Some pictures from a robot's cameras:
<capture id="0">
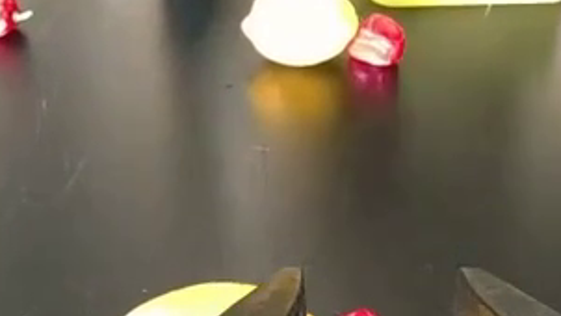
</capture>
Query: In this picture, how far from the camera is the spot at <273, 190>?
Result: About 30.7 cm.
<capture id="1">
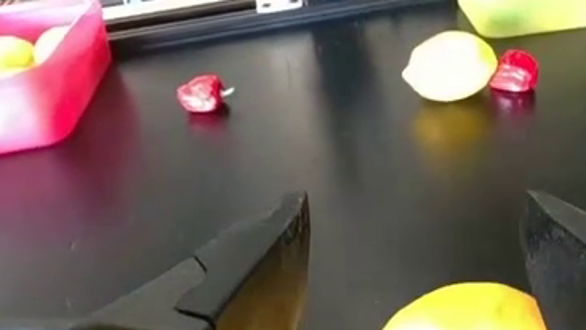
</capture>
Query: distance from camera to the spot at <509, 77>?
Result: Its depth is about 37.4 cm.
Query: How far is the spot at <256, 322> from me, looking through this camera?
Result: Estimated at 7.5 cm.
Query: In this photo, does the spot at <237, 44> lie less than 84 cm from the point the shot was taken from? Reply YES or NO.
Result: YES
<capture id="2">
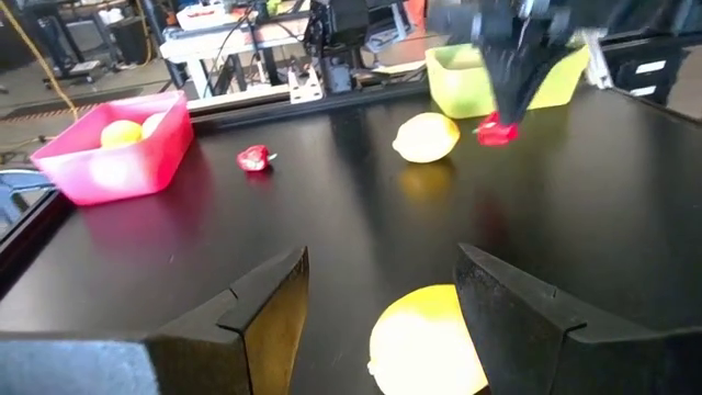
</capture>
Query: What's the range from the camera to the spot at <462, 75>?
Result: Around 43.9 cm.
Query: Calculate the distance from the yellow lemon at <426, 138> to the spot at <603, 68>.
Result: About 34.6 cm apart.
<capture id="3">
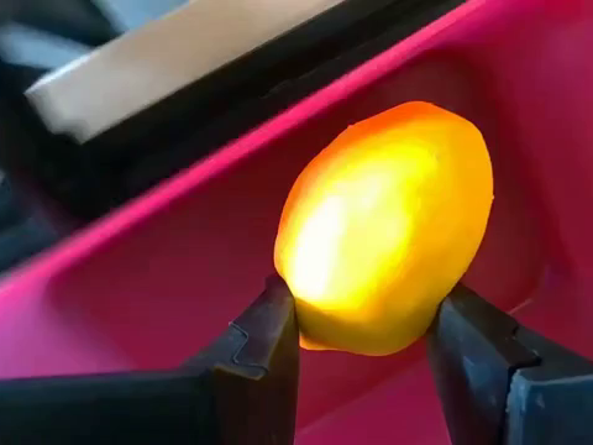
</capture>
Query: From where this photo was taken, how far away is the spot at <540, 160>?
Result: Maybe 13.2 cm.
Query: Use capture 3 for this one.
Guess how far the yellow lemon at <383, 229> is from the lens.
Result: 8.3 cm, roughly.
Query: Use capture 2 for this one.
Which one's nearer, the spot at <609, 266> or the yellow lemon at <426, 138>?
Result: The spot at <609, 266> is closer.
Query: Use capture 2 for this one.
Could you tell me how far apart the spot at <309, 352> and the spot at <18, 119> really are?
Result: Estimated: 452.4 cm.
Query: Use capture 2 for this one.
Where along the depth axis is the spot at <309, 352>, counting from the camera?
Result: Close to 22.6 cm.
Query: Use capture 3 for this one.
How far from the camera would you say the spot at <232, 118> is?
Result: About 13.1 cm from the camera.
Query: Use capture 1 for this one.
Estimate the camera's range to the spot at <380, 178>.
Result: Its depth is about 33.1 cm.
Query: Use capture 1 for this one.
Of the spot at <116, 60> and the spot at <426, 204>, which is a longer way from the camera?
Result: Probably the spot at <116, 60>.
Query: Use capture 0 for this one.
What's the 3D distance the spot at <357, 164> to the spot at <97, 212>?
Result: Somewhere around 13.4 cm.
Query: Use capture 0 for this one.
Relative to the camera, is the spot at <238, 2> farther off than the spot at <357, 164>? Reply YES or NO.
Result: YES
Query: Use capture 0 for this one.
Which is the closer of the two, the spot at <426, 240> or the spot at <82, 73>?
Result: The spot at <426, 240> is the nearer one.
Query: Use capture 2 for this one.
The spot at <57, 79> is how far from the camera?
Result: Somewhere near 427.2 cm.
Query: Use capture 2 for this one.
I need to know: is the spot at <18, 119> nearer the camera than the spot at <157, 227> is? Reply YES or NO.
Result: NO
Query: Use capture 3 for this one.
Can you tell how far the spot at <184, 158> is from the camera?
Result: 13.3 cm, roughly.
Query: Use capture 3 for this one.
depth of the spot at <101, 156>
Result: I'd say 13.1 cm.
